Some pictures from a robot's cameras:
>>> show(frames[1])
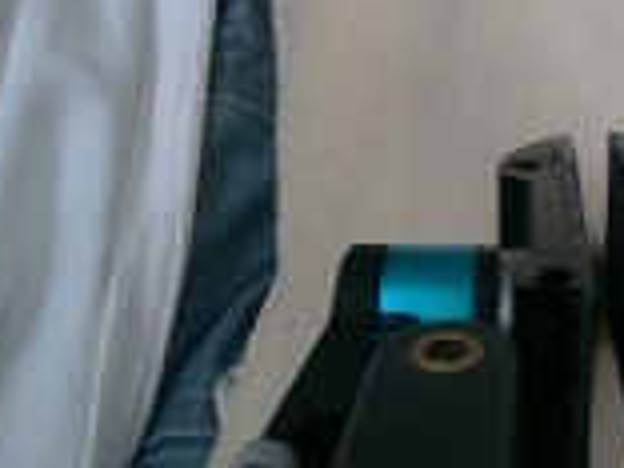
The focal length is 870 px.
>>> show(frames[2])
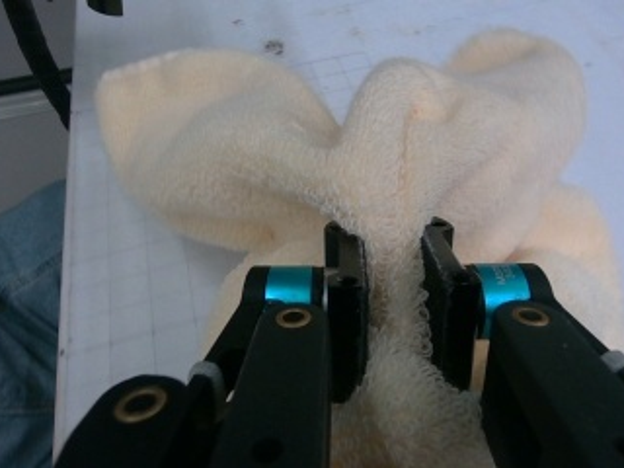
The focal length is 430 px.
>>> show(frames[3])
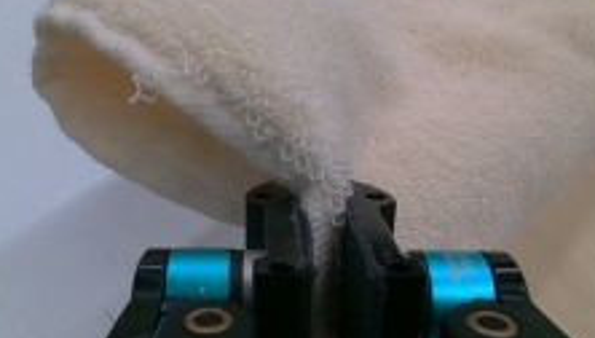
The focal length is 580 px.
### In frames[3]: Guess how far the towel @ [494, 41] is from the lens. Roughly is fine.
19cm.

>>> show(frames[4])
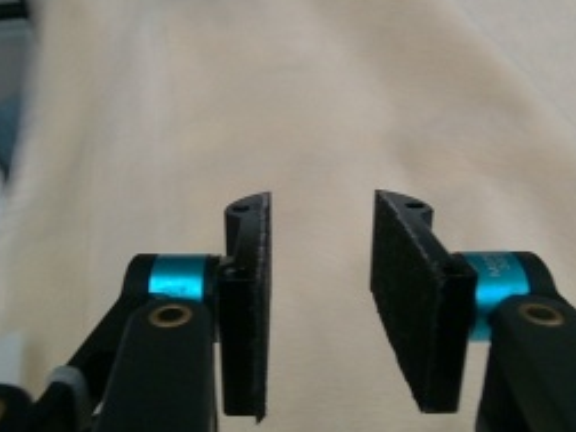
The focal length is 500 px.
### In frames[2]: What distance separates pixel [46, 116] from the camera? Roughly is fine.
119cm.

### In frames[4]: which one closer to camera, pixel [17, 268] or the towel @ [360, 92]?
Pixel [17, 268].

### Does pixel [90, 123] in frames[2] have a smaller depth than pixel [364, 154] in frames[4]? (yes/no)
No.

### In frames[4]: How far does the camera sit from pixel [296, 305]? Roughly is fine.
23cm.

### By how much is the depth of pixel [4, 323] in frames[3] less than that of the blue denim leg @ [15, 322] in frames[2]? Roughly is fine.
17cm.

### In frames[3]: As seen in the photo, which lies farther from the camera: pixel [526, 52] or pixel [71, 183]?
Pixel [71, 183].

